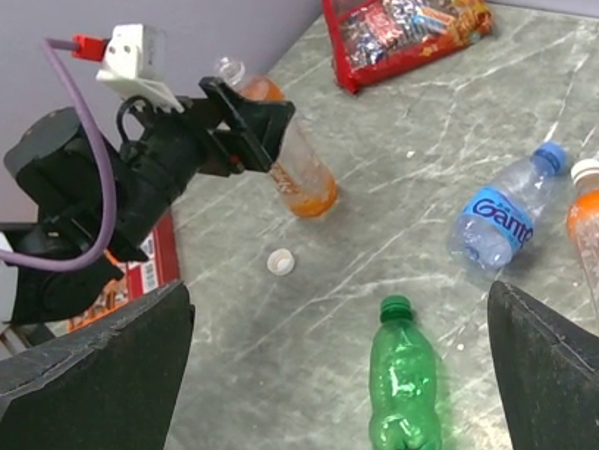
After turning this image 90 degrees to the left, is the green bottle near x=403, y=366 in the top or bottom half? top
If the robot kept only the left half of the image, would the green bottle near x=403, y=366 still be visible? no
